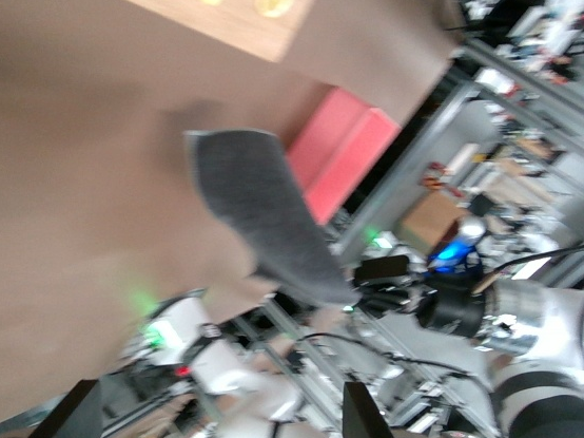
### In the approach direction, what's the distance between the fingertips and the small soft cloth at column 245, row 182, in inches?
14.5 in.

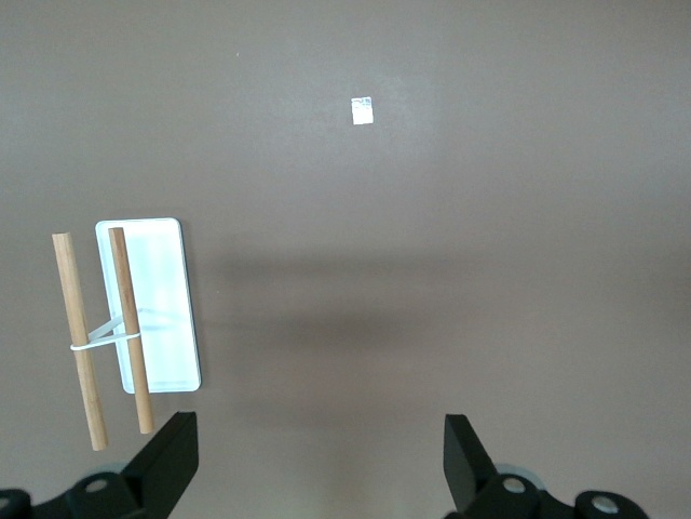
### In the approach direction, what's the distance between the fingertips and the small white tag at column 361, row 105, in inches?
14.4 in.

